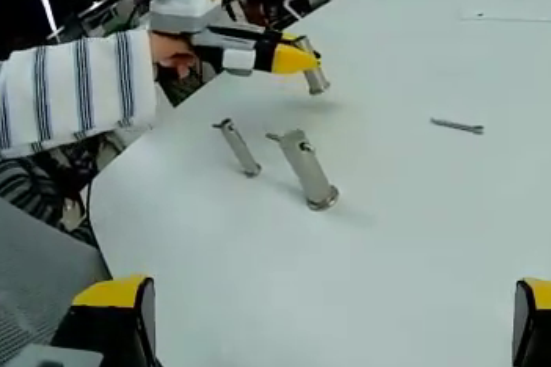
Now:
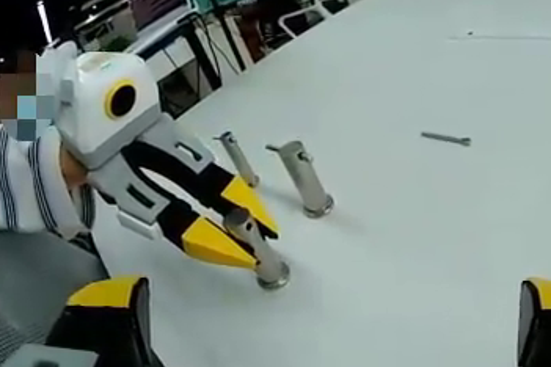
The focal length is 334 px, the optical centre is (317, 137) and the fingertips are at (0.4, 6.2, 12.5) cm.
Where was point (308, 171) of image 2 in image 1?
[311, 162]
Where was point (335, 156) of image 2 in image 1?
[340, 144]
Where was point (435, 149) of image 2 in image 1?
[444, 137]
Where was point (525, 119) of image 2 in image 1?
[537, 106]
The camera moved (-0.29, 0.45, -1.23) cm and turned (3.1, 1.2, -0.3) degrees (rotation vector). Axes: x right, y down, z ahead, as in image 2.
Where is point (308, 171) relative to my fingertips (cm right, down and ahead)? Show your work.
In image 1: (311, 162)
Lens distortion: small
With the camera's turn undone = (311, 162) rotated by (-3.1, -1.2, 0.3) degrees = (304, 180)
Parallax in y = 180 - 171 = 9 px, too small to triangulate
Estimated depth ~ 25.1 cm
Right of the camera = (x - centre x) * depth / focal length = (308 - 317) * 25.1 / 334 = -0.7 cm
Down from the camera = (y - centre y) * depth / focal length = (171 - 137) * 25.1 / 334 = 2.6 cm
From the fingertips = (right, down, depth) - fingertips = (-0.7, 2.6, 25.1) - (0.4, 6.2, 12.5) = (-1.1, -3.6, 12.6) cm
Would closing now pinch that exact spot? no
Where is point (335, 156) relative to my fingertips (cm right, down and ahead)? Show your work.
In image 1: (340, 144)
Lens distortion: small
With the camera's turn undone = (340, 144) rotated by (-3.1, -1.2, 0.3) degrees = (333, 162)
Parallax in y = 162 - 156 = 6 px, too small to triangulate
Estimated depth ~ 33.7 cm
Right of the camera = (x - centre x) * depth / focal length = (335 - 317) * 33.7 / 334 = 1.8 cm
Down from the camera = (y - centre y) * depth / focal length = (156 - 137) * 33.7 / 334 = 1.9 cm
From the fingertips = (right, down, depth) - fingertips = (1.8, 1.9, 33.7) - (0.4, 6.2, 12.5) = (1.4, -4.3, 21.2) cm
Would closing now pinch that exact spot? no
